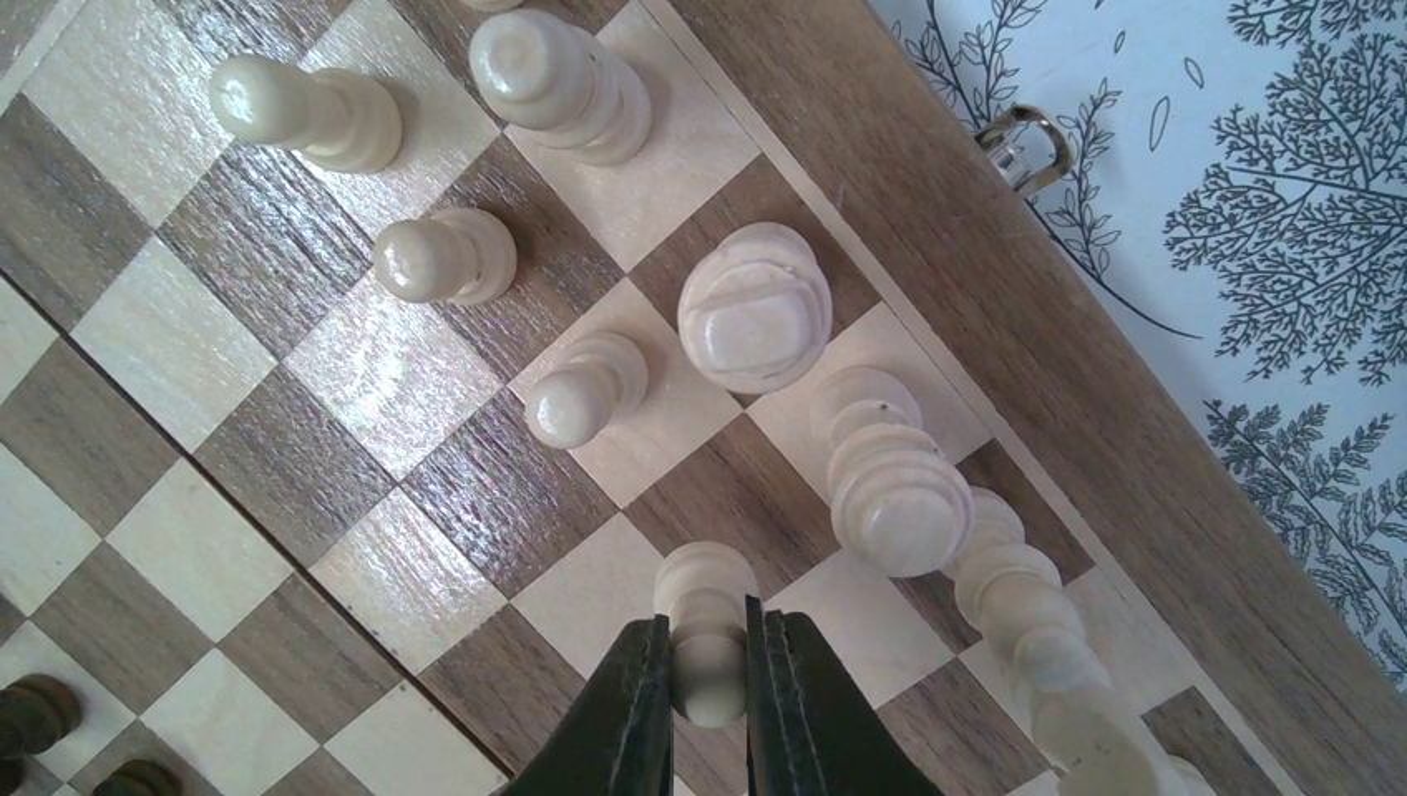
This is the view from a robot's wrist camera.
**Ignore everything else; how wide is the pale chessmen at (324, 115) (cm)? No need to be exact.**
approximately 1 centimetre

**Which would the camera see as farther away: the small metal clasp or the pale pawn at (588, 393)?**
the small metal clasp

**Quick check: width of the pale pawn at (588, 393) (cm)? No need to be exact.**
approximately 1 centimetre

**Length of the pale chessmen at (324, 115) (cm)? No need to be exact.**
approximately 3 centimetres

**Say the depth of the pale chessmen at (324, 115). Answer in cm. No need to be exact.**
approximately 10 centimetres

